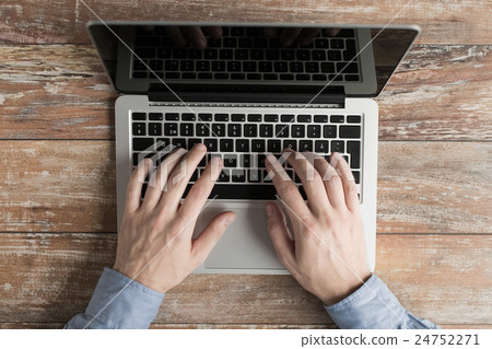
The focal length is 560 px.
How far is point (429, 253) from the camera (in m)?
0.692
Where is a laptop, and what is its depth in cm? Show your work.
Location: (248, 111)
Opposite edges: (117, 104), (376, 117)
Size in the image = √((376 − 117)² + (117 − 104)²) = 259 px
Real size ≈ 30.1 cm
Distance = focal length × real size / size in the image = 560 × 30.1 / 259 = 65.1 cm
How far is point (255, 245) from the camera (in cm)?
67.4
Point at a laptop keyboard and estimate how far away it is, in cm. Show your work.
Location: (245, 143)
Opposite edges: (131, 143), (359, 146)
Size in the image = √((359 − 131)² + (146 − 143)²) = 228 px
Real size ≈ 26.9 cm
Distance = focal length × real size / size in the image = 560 × 26.9 / 228 = 66.1 cm
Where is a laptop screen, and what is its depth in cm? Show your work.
Location: (249, 59)
Opposite edges: (102, 59), (400, 59)
Size in the image = 400 − 102 = 298 px
Real size ≈ 32.7 cm
Distance = focal length × real size / size in the image = 560 × 32.7 / 298 = 61.4 cm
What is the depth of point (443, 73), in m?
0.686
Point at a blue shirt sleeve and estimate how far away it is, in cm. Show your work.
Location: (374, 310)
Opposite edges: (325, 306), (437, 327)
Size in the image = √((437 − 325)² + (327 − 306)²) = 114 px
Real size ≈ 13.5 cm
Distance = focal length × real size / size in the image = 560 × 13.5 / 114 = 66.3 cm
